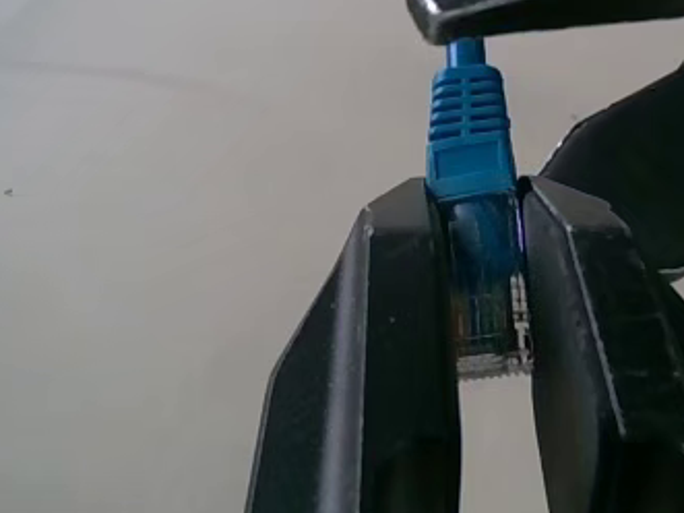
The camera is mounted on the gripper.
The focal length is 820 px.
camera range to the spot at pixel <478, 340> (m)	0.089
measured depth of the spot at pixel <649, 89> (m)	0.124
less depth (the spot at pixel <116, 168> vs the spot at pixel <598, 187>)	spot at pixel <598, 187>
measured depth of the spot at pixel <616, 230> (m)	0.077
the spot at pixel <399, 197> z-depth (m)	0.091
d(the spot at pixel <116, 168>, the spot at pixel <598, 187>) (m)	0.159
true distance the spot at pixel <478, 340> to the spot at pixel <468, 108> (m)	0.031
